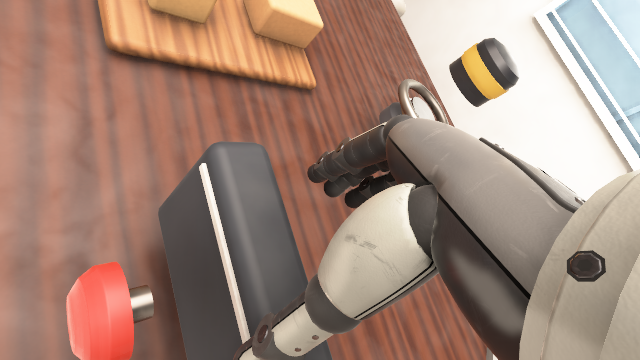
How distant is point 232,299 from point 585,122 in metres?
2.520

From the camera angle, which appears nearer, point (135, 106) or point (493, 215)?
point (493, 215)

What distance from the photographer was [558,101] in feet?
6.807

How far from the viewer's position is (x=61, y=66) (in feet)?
0.870

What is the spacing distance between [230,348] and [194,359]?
4.9 centimetres

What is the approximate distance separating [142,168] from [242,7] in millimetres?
270

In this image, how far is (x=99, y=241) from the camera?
0.758ft

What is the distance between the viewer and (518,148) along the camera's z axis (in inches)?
88.56

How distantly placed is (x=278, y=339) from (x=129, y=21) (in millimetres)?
330

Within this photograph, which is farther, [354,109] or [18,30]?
[354,109]

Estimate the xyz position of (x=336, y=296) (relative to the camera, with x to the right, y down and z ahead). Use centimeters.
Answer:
(0.4, 3.1, 8.6)

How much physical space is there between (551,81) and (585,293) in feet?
8.579

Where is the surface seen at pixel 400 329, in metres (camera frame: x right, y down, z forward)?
(0.096, 0.178, 0.385)

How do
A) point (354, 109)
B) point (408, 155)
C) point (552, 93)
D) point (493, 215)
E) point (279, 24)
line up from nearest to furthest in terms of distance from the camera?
point (493, 215) → point (408, 155) → point (279, 24) → point (354, 109) → point (552, 93)

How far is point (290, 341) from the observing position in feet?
0.324

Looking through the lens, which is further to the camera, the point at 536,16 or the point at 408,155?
the point at 536,16

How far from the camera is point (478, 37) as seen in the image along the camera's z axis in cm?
239.8

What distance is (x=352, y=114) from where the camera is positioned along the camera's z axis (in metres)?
0.520

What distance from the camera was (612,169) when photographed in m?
1.907

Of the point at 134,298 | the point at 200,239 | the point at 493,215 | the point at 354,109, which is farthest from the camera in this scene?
the point at 354,109

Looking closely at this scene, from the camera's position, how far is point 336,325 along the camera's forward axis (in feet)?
0.293

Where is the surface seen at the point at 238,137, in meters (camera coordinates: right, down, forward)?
(-0.089, -0.046, 0.352)

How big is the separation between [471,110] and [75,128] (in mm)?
2633
